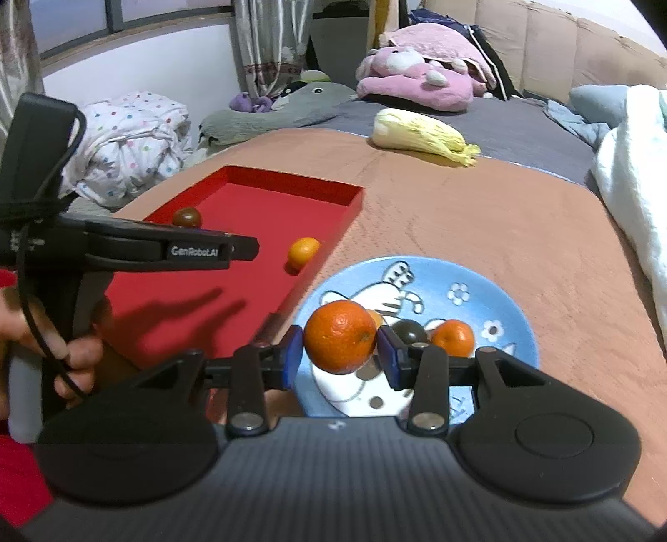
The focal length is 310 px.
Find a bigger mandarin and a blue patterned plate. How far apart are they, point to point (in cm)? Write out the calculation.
Bigger mandarin: at (339, 334), depth ≈ 13.3 cm
Blue patterned plate: at (429, 292), depth ≈ 29.4 cm
Gap across the image ≈ 8.9 cm
Depth gap = 29.4 − 13.3 = 16.1 cm
Straight-line distance = √(gap across the image² + depth gap²) = √(8.9² + 16.1²) = 18.4 cm
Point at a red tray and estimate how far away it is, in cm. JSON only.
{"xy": [214, 313], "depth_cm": 27.9}
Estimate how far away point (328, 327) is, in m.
0.13
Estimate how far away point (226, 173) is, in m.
0.48
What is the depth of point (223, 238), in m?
0.16
